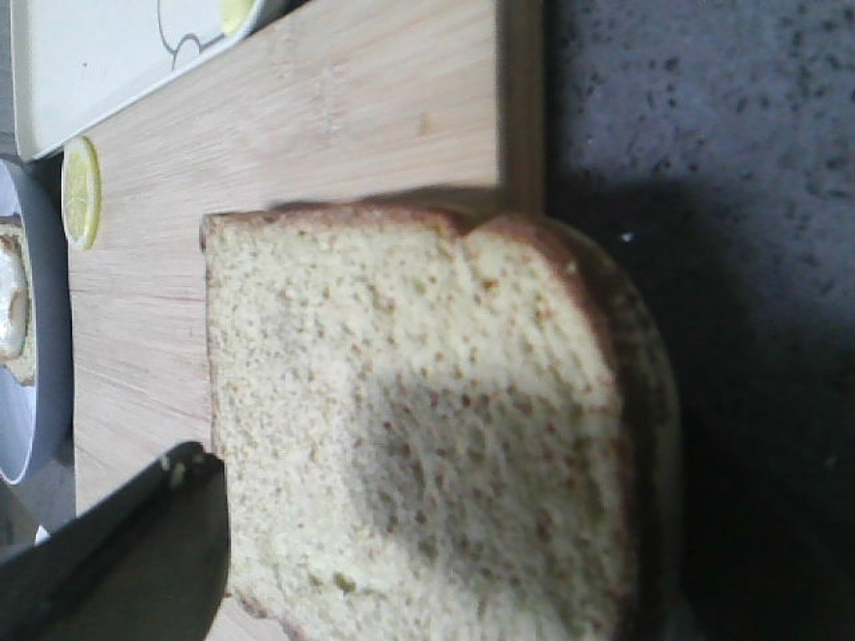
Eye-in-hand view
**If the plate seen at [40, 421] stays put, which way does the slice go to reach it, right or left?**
Left

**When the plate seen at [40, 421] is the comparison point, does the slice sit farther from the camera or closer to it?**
Closer

